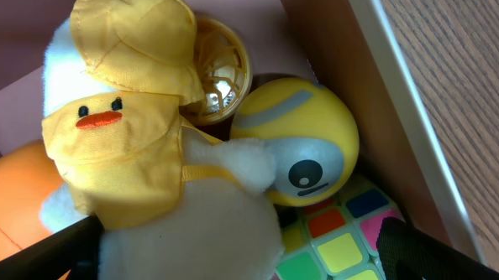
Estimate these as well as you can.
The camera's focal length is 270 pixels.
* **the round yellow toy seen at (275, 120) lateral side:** right
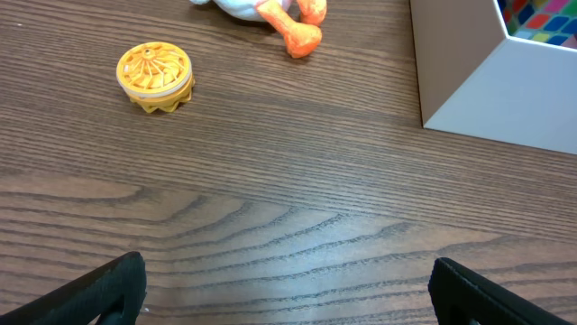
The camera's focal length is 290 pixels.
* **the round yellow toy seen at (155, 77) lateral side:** left
